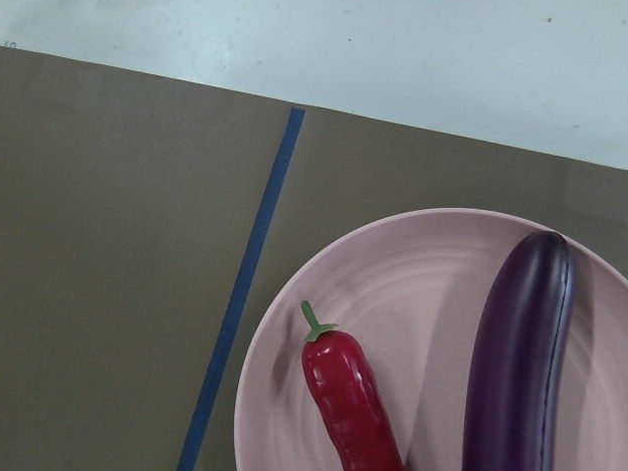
Which lies at the greater depth: the spot at (91, 272) or the spot at (262, 362)? Tell me briefly. Answer: Probably the spot at (91, 272).
From where the camera stands, is the spot at (605, 366) or the spot at (545, 137) closer? Tell me briefly. Answer: That's the spot at (605, 366).
Find which of the spot at (203, 120) and the spot at (292, 304) lies farther from the camera. Tell me briefly. Answer: the spot at (203, 120)
How far away from the viewer does the spot at (10, 121) sit? Tell me briefly. Answer: Its depth is about 34.5 cm.
Q: distance between the spot at (545, 137) and the spot at (203, 120)? Tell me briefly. Answer: 27.1 cm or so.
